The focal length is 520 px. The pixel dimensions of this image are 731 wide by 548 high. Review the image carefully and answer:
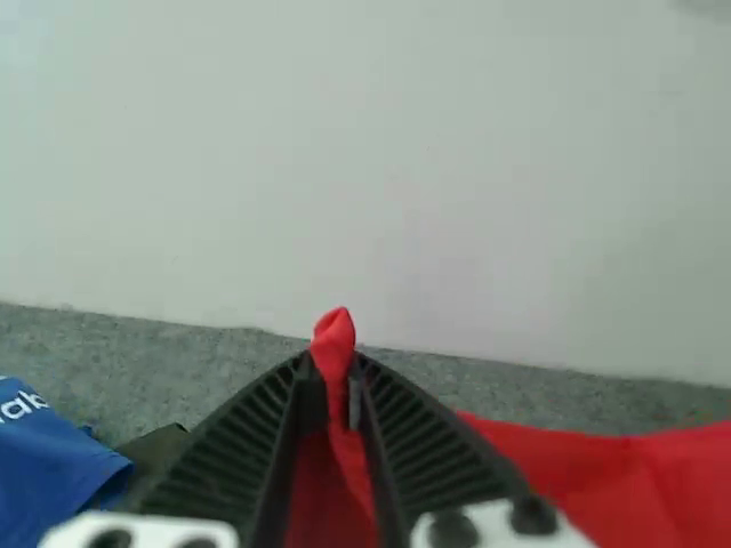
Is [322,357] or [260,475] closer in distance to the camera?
[260,475]

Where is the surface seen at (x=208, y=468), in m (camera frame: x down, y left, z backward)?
(0.034, 0.026, -0.091)

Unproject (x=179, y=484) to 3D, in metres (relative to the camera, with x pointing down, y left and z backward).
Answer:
(0.035, 0.029, -0.086)

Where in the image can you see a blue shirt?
[45, 467]

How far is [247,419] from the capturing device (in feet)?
0.342

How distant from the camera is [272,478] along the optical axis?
0.296 ft

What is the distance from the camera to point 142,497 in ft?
0.273

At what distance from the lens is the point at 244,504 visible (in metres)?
0.084

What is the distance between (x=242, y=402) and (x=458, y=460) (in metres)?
0.046

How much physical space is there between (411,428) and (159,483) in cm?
4.6

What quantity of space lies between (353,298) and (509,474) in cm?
44.7

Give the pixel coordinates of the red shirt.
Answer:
[335,337]

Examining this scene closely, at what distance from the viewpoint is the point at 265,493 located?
0.085 m

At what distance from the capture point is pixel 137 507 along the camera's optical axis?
0.081m

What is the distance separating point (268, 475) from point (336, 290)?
440 mm

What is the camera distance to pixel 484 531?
7.2 cm

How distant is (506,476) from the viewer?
8.5 cm
